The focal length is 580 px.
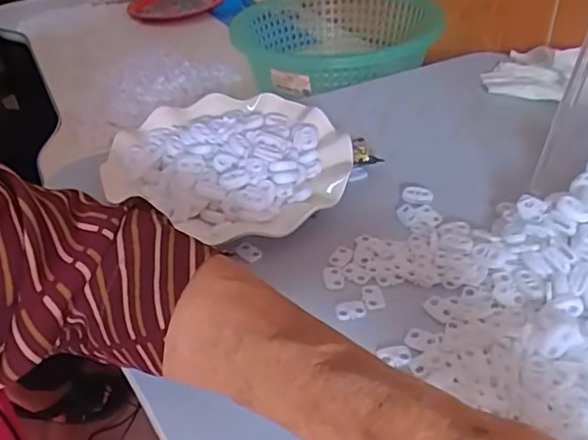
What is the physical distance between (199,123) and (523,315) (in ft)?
0.911

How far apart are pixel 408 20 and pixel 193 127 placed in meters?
0.355

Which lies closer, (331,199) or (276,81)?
(331,199)

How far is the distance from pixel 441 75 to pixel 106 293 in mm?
419

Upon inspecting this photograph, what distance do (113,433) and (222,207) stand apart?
2.857 ft

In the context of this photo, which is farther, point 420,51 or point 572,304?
point 420,51

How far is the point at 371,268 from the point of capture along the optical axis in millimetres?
367

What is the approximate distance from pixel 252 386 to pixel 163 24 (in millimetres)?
865

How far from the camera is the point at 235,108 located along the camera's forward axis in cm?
49.7

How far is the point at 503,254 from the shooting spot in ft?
1.175

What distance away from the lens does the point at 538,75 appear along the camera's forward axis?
542 mm

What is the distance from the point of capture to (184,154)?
441 mm

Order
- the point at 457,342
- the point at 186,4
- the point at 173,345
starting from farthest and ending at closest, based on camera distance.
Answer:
the point at 186,4
the point at 457,342
the point at 173,345

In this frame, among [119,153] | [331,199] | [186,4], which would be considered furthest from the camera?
[186,4]

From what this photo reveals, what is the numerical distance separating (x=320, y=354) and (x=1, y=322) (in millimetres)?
151

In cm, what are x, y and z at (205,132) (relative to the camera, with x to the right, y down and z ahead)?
(-7.0, -6.9, 45.4)

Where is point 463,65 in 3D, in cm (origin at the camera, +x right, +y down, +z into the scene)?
(16.9, -15.4, 58.4)

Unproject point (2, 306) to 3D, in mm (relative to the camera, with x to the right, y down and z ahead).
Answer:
(-130, 38, 254)

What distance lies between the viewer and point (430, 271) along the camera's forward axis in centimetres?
36.1

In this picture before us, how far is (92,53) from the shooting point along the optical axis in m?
0.925

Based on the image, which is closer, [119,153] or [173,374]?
[173,374]

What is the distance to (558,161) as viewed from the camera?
0.527 metres

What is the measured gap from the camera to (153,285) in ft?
0.857
